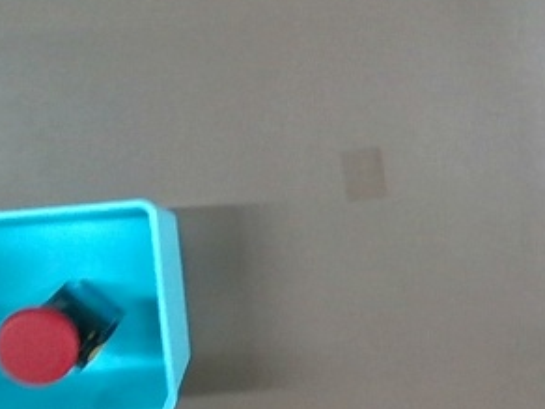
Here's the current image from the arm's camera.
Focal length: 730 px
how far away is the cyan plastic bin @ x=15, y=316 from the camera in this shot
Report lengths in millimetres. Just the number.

363

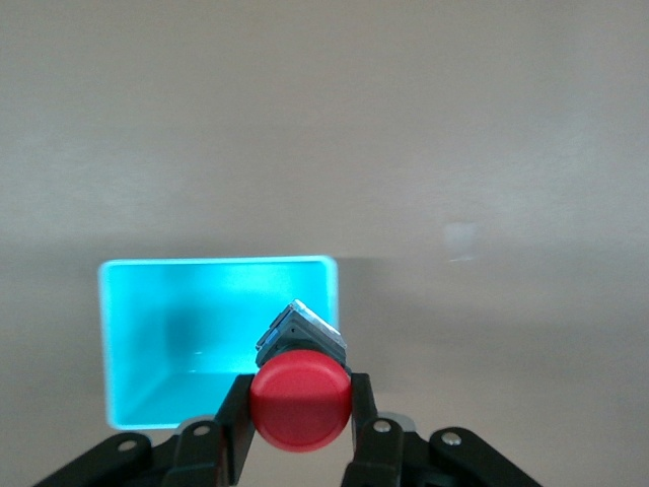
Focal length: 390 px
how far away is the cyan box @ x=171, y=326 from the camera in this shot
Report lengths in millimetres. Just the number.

323

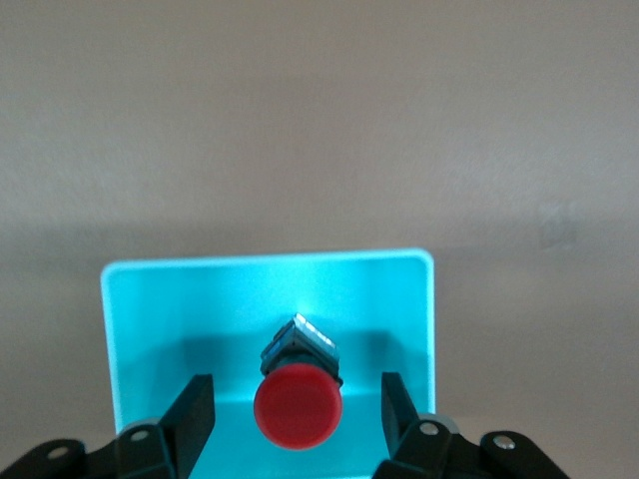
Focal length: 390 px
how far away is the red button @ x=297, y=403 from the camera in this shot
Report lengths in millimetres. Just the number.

162

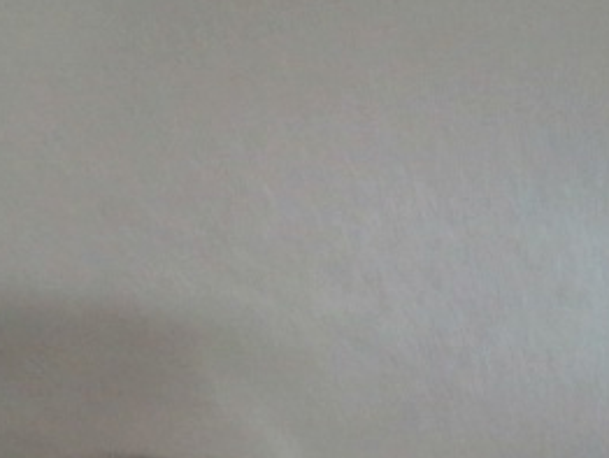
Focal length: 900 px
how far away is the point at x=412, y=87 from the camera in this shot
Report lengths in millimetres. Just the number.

248

